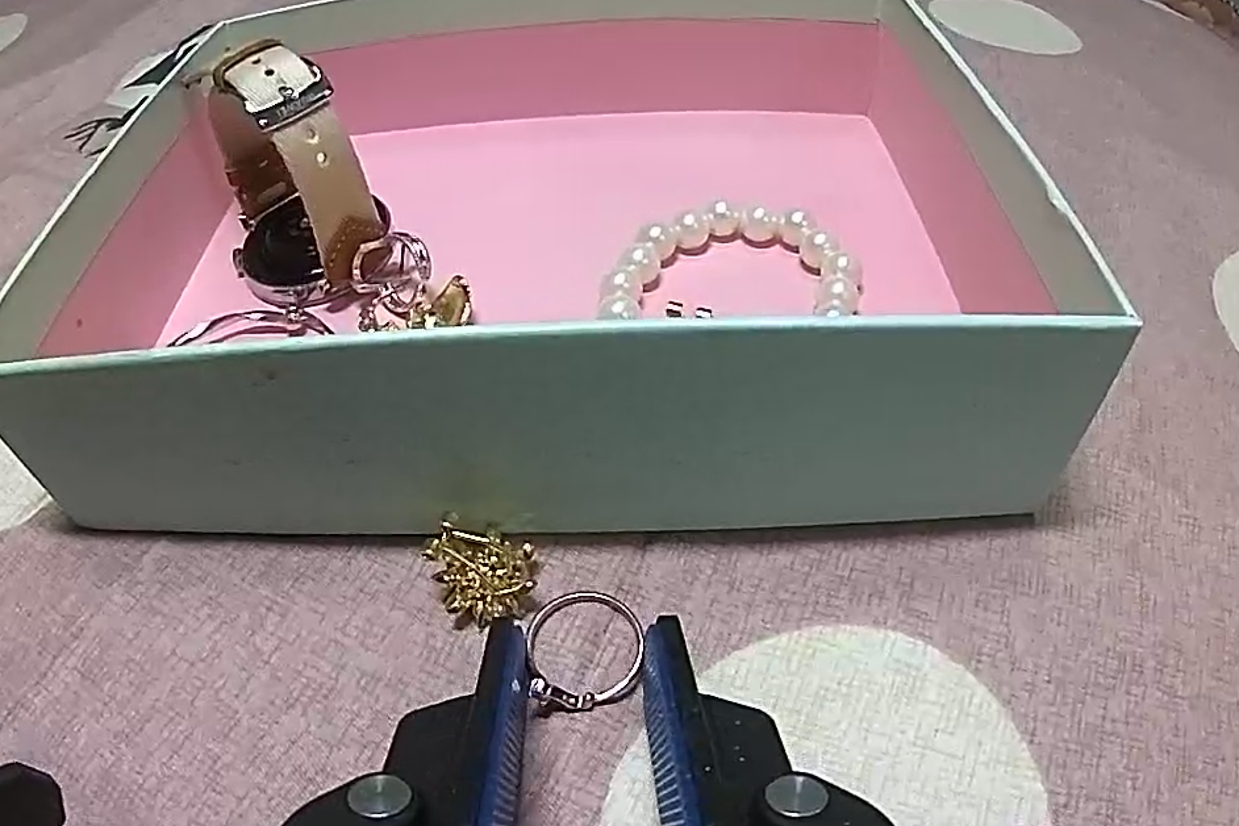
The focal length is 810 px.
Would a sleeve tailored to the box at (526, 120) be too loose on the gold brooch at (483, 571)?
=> yes
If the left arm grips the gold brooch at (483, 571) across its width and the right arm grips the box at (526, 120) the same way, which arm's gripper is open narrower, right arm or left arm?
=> left arm
